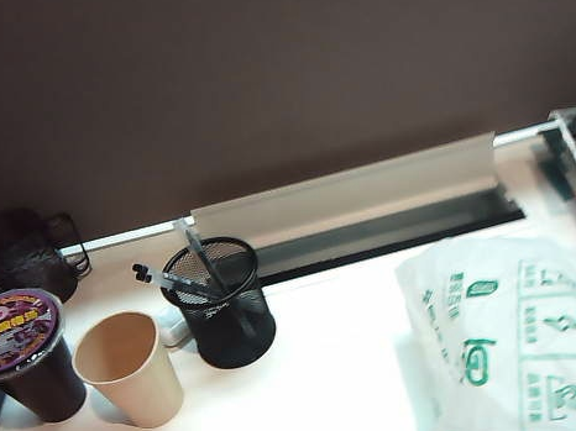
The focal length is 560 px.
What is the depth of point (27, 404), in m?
0.51
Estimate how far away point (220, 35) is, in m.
0.55
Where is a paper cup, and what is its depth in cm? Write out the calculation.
Position in the image: (120, 358)
Endpoints: (95, 326), (178, 409)
Span in pixels = sqrt((178 - 95)**2 + (409 - 326)**2) = 117 px
True span ~ 10.6 cm
Distance = focal length * true span / span in pixels = 560 * 10.6 / 117 = 50.7 cm
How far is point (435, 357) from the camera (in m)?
0.41
